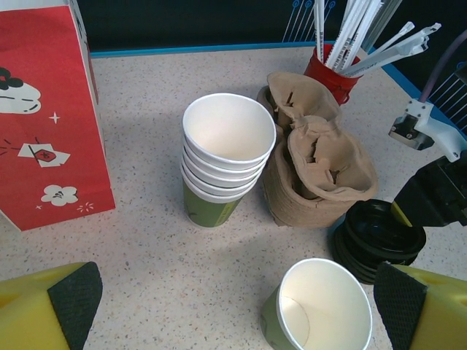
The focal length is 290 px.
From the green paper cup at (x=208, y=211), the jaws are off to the right as seen in the photo.
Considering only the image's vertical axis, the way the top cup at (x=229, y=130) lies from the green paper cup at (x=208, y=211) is up.
